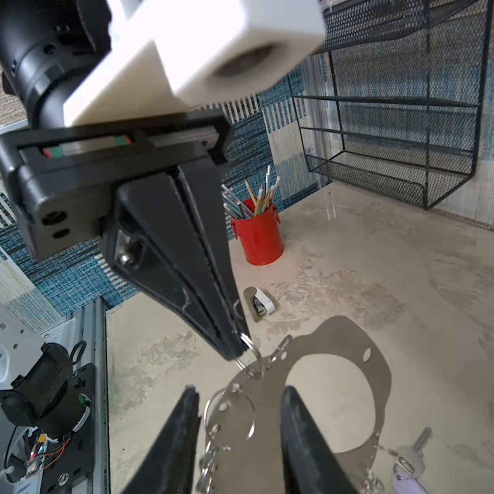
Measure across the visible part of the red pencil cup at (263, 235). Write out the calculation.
Physical size ≈ 8.5 cm
Endpoints: (241, 244), (279, 230)
Apparent size = √((279 − 241)² + (244 − 230)²) = 40 px
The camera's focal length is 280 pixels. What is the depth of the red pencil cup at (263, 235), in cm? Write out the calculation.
Depth = focal length × physical size ÷ apparent size = 280 × 8.5 ÷ 40 = 59.5 cm
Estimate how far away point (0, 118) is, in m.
0.520
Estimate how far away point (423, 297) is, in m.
0.434
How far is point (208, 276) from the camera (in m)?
0.119
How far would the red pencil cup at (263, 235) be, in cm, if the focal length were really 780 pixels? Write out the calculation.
Depth = focal length × physical size ÷ apparent size = 780 × 8.5 ÷ 40 = 165.8 cm
